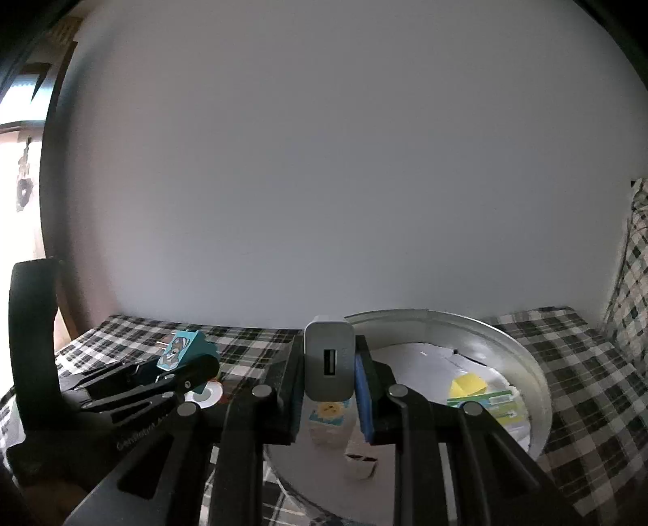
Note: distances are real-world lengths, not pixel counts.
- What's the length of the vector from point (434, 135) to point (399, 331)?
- 28.3 centimeters.
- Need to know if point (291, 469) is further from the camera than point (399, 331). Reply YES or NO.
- NO.
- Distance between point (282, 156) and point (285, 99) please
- 9.5 centimeters.
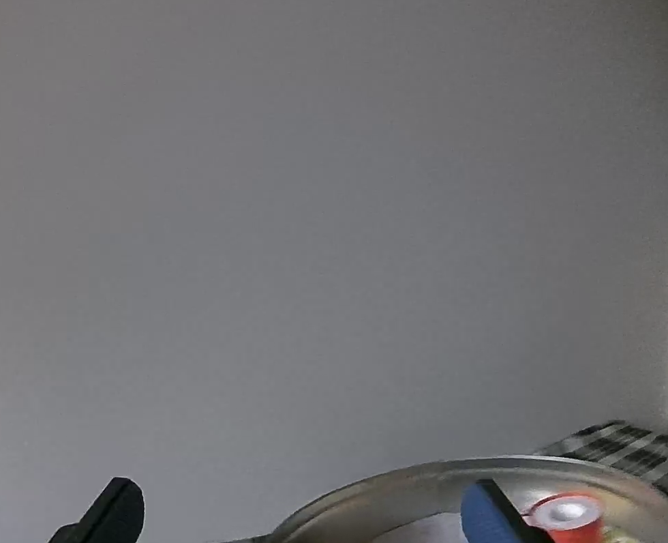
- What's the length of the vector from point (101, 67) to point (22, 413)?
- 36.7 centimeters.
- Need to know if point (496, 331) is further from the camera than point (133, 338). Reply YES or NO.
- YES.
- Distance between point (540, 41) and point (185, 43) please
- 49.9 centimeters.
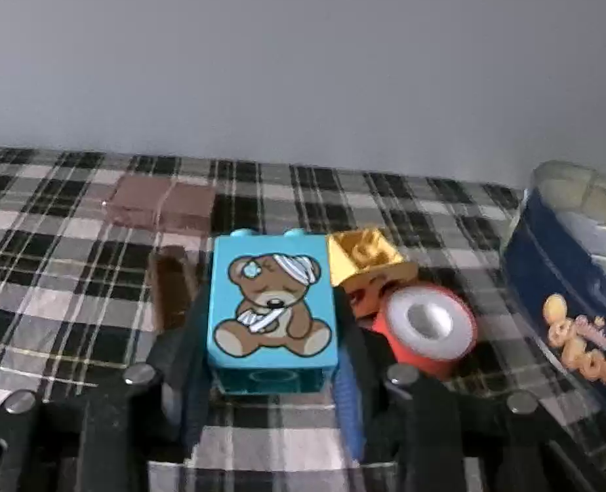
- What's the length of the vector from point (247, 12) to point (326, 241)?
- 24.7 centimeters.
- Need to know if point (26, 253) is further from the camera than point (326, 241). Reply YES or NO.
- YES.
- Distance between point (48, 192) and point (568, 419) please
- 38.5 centimeters.
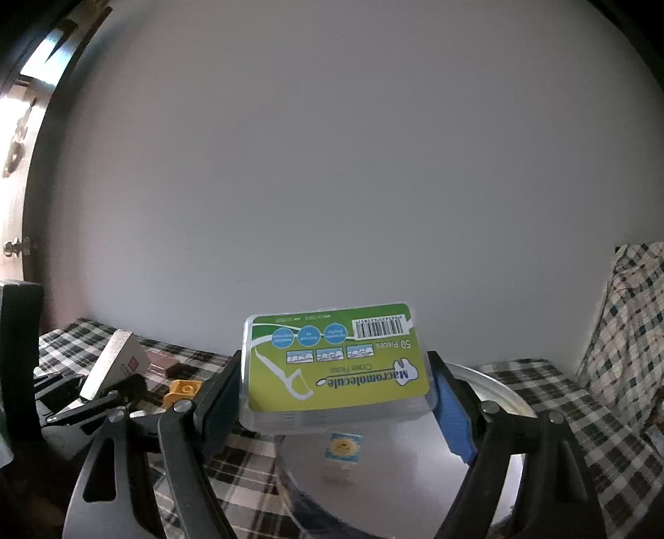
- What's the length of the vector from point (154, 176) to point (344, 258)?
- 37.2 centimeters.
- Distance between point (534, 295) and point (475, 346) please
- 15.4 centimeters.
